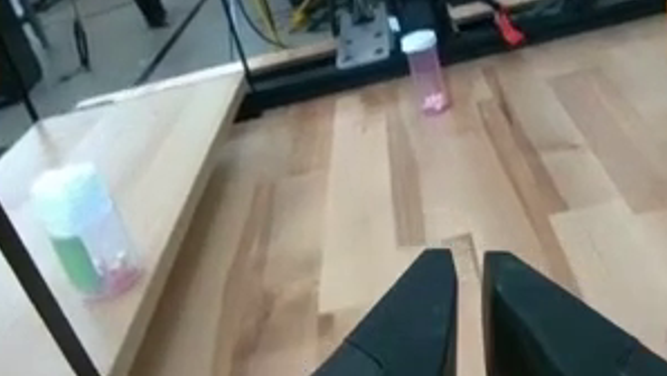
Estimate, in the real 3D scene, the distance from the spot at (133,323) to the spot at (643,213). (Unit: millimeters) Answer in JSON. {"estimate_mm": 267}
How far away does the spot at (632,16) sit from the point where this was shot (millimeters)? Answer in JSON. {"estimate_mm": 625}
Work out how far the spot at (578,184) is from the camera's viewpoint. (Unit: millimeters) Answer in JSON. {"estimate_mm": 423}
